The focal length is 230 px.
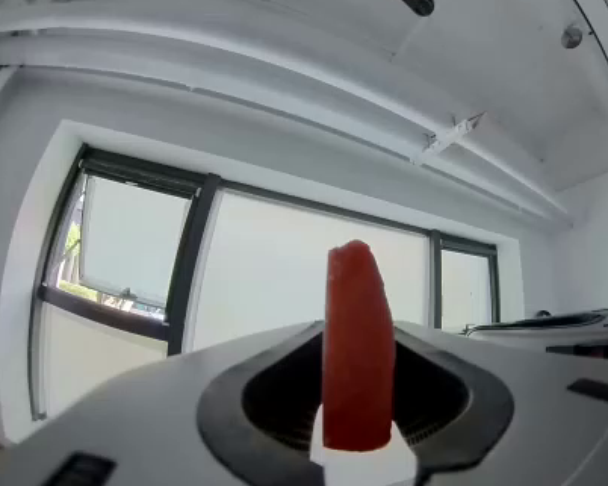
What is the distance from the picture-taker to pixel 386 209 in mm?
1372

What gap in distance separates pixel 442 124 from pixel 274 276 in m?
1.21

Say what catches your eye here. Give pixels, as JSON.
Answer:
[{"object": "meat", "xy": [357, 341]}]

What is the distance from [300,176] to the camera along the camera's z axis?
1.14m

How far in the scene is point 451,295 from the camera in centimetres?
161.8

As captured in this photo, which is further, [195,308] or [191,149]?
[195,308]

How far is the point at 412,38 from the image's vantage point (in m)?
0.94

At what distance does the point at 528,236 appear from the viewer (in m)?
1.62

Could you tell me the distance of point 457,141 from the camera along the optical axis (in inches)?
35.53

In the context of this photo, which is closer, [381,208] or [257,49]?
[257,49]

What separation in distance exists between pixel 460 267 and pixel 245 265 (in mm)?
1710

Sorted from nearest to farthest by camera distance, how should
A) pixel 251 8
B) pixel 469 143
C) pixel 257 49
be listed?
pixel 257 49 → pixel 469 143 → pixel 251 8

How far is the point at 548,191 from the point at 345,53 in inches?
71.65

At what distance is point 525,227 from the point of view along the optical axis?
5.336 feet

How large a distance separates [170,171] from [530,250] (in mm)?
3055

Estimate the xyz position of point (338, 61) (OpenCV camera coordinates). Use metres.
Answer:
(0.103, -0.678, 0.689)

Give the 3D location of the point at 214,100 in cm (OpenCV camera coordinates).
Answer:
(-47.6, -68.7, 100.0)

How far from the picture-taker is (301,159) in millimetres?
1154
